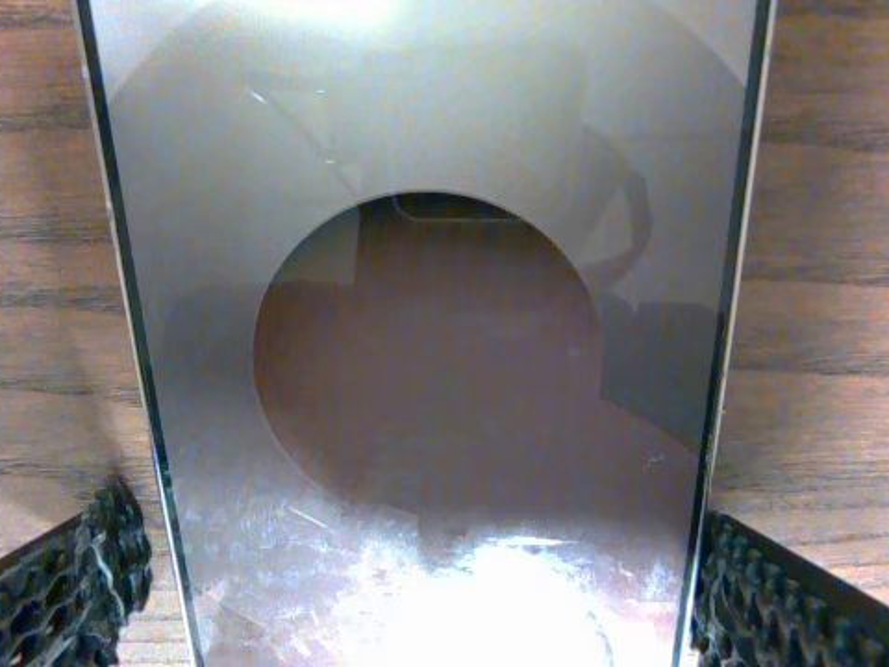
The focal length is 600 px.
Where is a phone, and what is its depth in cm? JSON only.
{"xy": [426, 182], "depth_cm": 7.4}
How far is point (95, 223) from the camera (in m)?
0.08
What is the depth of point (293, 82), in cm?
7.0
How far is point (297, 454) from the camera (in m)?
0.09
